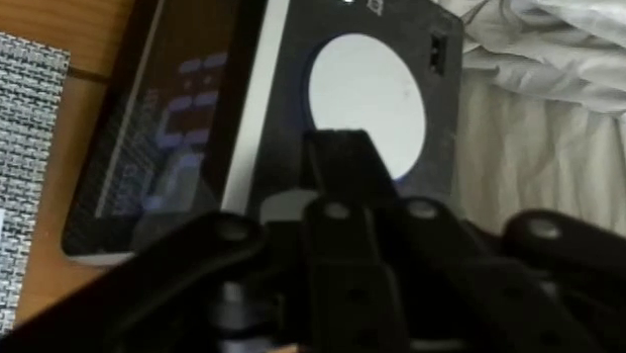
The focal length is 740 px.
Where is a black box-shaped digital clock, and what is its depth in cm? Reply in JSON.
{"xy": [283, 45], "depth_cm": 18.4}
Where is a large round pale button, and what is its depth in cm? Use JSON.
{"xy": [363, 90], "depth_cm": 19.0}
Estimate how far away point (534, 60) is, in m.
0.482
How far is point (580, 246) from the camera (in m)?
0.116
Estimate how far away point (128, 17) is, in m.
0.242
